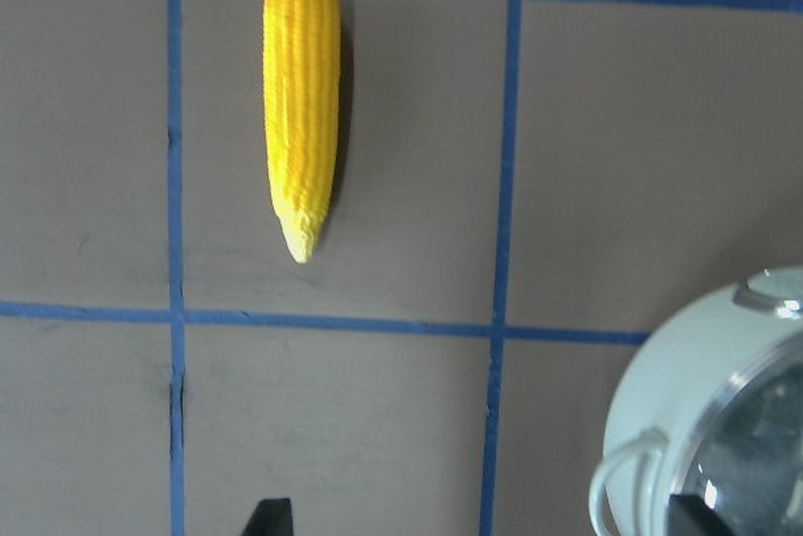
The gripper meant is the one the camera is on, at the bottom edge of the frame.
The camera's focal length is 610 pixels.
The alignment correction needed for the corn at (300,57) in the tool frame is 9.6 cm to the left and 18.6 cm up.
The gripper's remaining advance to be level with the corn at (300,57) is 26.7 cm.
